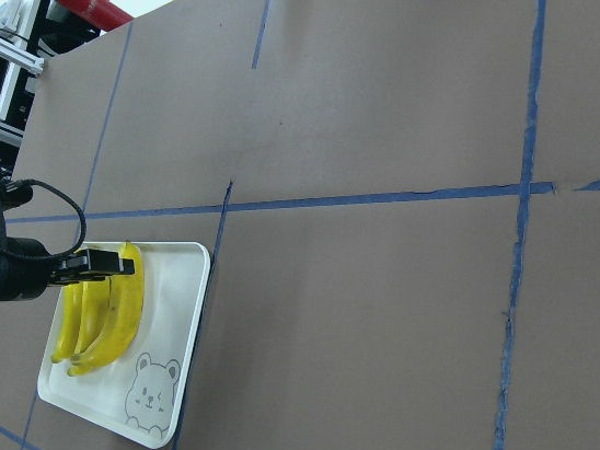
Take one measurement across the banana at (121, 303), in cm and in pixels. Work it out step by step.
Actual size ≈ 17.2 cm
Edges: (93, 368), (142, 259)
Size in pixels = √((142 − 93)² + (368 − 259)²) = 120 px
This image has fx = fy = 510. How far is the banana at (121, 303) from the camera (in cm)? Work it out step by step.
Distance = focal length × actual size ÷ size in pixels = 510 × 17.2 ÷ 120 = 73.1 cm
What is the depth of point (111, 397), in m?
0.726
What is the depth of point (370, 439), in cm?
46.7
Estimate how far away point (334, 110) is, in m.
0.596
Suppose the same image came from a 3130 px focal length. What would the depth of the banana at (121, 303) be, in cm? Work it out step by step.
Distance = focal length × actual size ÷ size in pixels = 3130 × 17.2 ÷ 120 = 448.6 cm
